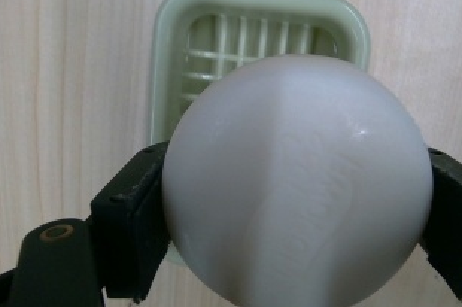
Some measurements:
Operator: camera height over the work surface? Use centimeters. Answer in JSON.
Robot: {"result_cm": 16.2}
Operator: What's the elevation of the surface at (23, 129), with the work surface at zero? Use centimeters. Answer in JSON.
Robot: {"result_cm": 0.0}
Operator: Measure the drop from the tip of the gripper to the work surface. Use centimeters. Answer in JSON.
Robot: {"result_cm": 5.2}
